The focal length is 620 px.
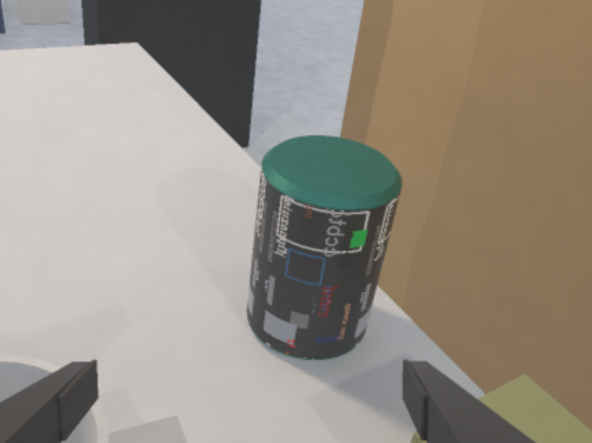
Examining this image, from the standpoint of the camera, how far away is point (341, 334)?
13.55 inches

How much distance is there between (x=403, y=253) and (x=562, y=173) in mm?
312

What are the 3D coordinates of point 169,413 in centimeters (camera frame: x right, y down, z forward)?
(-6.4, 9.7, 31.3)

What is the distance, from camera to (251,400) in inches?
12.82

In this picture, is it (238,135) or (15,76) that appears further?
(238,135)

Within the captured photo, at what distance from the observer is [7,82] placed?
0.622 m

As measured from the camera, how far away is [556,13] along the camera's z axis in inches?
25.63

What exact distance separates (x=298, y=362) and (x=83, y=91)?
406 mm

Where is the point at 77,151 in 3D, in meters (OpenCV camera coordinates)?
(-0.184, -0.059, 0.524)

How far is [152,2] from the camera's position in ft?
5.332

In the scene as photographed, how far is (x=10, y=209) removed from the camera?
1.453ft

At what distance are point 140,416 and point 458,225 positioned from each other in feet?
1.999

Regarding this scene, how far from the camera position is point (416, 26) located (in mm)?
833

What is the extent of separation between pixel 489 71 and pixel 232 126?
1.297 meters

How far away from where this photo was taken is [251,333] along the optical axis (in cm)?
36.8
